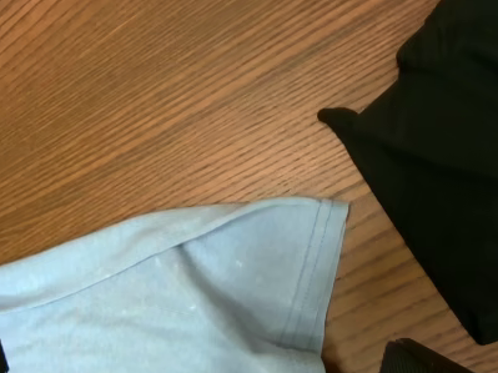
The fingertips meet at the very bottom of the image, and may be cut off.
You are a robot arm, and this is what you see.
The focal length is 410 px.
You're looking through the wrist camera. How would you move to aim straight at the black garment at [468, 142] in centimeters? Go 14.2 centimeters to the right and 1.7 centimeters up.
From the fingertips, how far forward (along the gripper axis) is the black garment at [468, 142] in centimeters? Around 13.2 centimeters forward.
